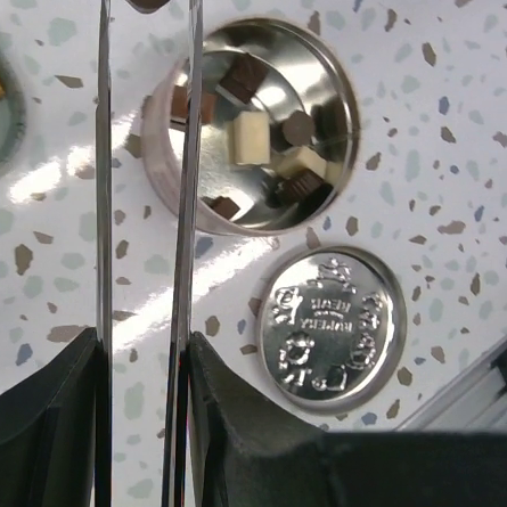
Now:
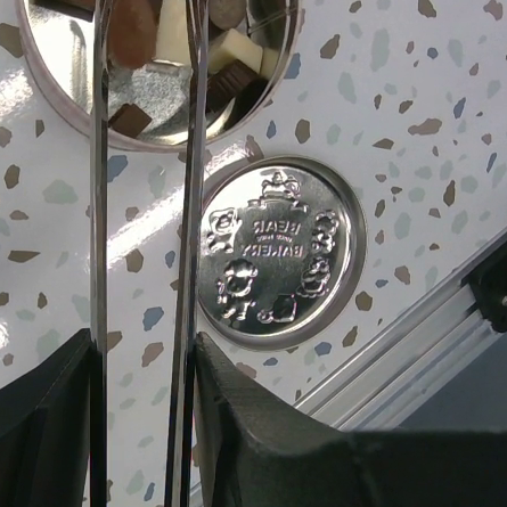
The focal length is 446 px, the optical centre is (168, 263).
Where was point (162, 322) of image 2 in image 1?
hidden
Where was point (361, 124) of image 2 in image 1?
[399, 223]
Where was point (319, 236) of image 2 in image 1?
[365, 314]
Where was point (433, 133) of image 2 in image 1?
[458, 233]
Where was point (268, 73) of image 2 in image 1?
[332, 180]
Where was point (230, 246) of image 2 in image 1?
[291, 319]
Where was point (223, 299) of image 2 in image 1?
[284, 365]
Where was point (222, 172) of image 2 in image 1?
[287, 256]
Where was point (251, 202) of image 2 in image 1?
[309, 282]
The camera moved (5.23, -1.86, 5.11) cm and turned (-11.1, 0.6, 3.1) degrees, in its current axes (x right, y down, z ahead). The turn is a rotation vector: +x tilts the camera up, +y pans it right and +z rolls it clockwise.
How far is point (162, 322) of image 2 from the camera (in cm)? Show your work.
In image 1: hidden, so can't triangulate
Estimated depth ≈ 30.6 cm
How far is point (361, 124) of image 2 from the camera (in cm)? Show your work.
In image 1: (399, 223)
Lens distortion: small
Corrected for the turn = (399, 223) rotated by (11.1, -0.6, -3.1) degrees = (397, 121)
Disparity in x = 397 − 361 = 36 px
Pixels from centre = 397 − 168 = 229 px
Depth = (focal length × move right − pixels from centre × move ahead) ÷ disparity = (446 × 5.23 − 229 × 5.11) ÷ 36 = (2332.58 − 1170.19) ÷ 36 = 1162.39 ÷ 36 = 32.3 cm
